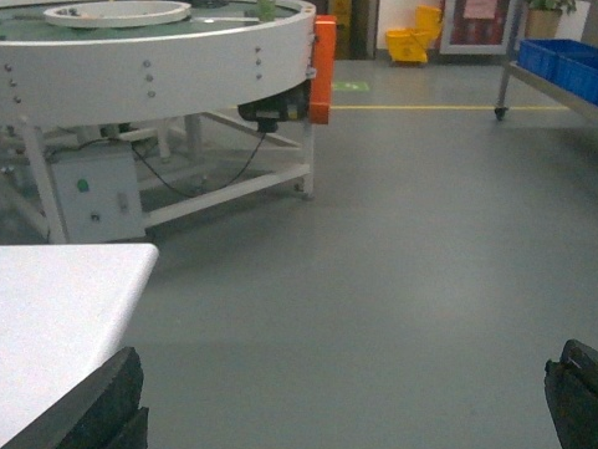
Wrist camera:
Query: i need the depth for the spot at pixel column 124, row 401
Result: Approx. 0.09 m.
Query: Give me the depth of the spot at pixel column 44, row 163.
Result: Approx. 1.60 m.
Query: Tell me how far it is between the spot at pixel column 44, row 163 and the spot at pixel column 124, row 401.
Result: Approx. 1.71 m.
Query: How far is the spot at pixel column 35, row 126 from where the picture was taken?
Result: Approx. 1.55 m.
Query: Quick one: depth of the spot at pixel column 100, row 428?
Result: Approx. 0.08 m.
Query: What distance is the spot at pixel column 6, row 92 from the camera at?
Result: Approx. 1.49 m.
